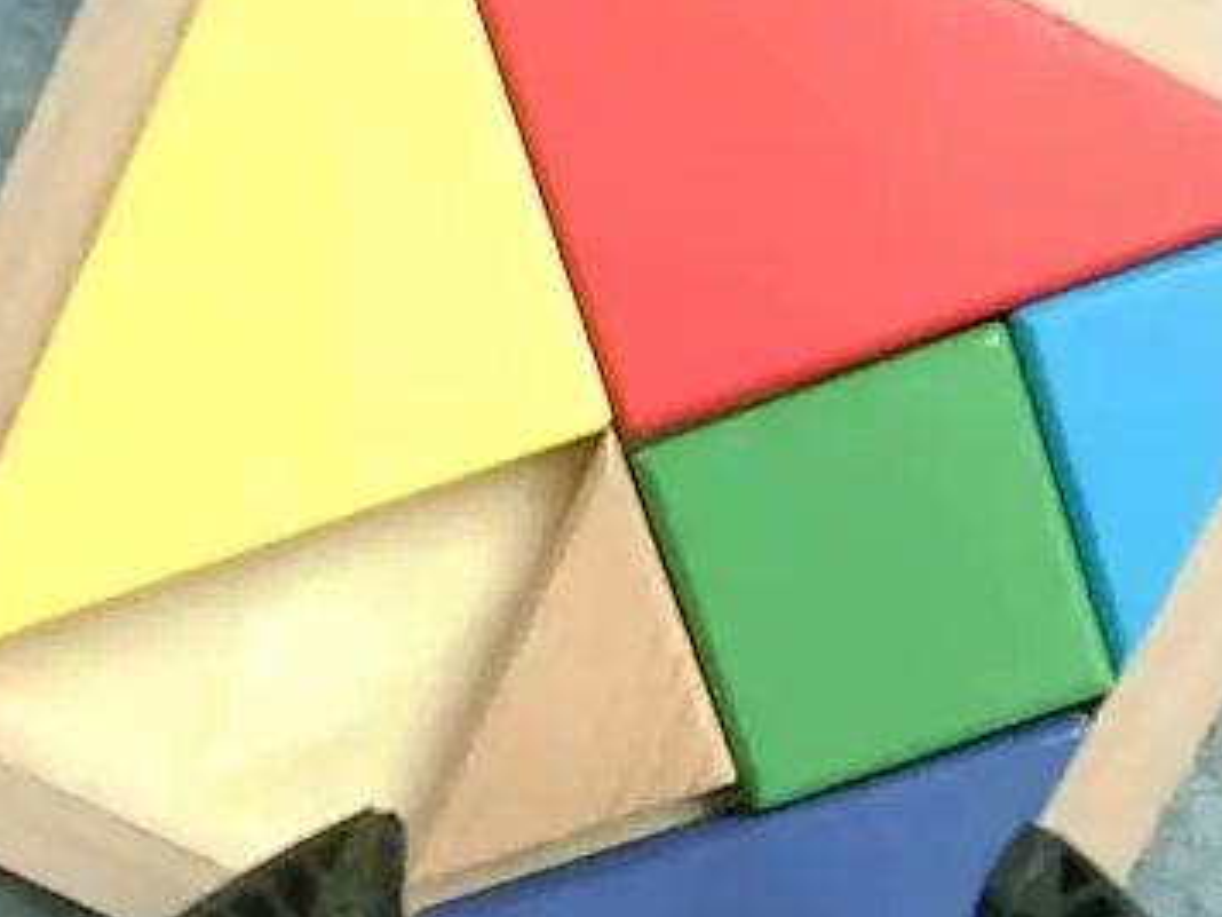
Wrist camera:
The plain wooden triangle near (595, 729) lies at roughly 5.5 inches from the camera.
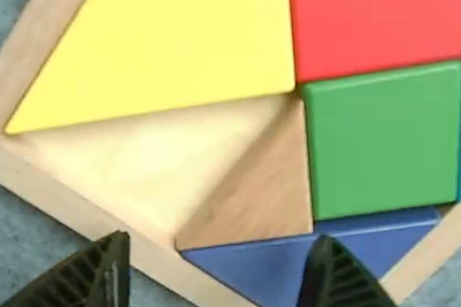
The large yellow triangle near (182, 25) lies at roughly 4.4 inches from the camera.
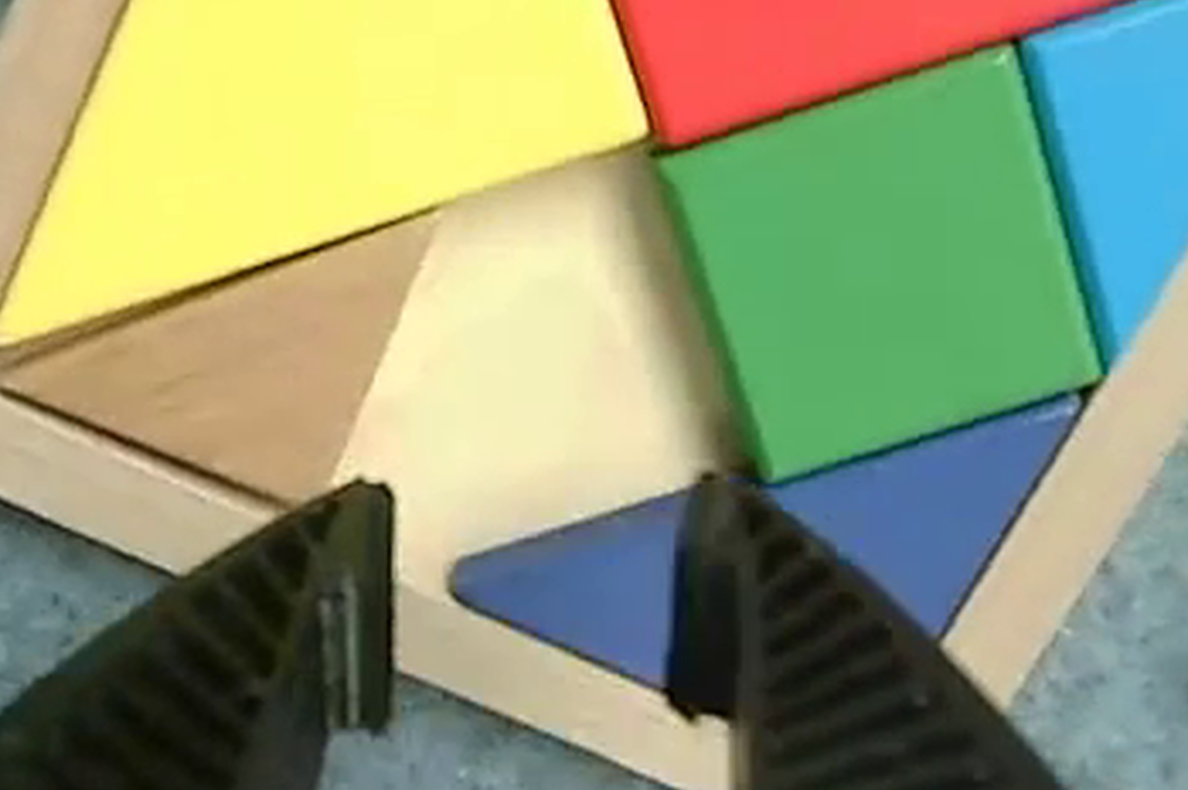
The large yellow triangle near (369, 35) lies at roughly 5.5 inches from the camera.
